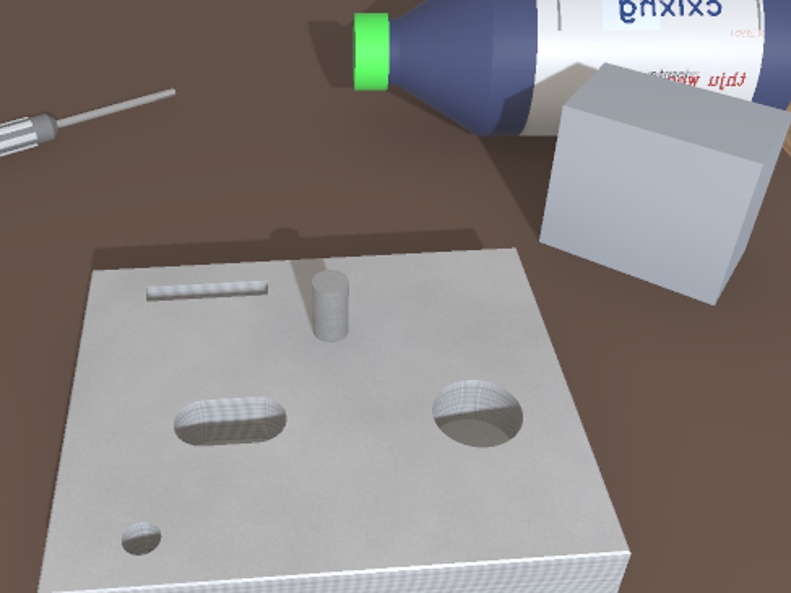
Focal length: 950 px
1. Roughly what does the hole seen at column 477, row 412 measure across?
24 mm
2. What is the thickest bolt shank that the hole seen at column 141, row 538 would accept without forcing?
9 mm
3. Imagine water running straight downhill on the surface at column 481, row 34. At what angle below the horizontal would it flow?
59°
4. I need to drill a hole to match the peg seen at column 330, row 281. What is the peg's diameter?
10 mm
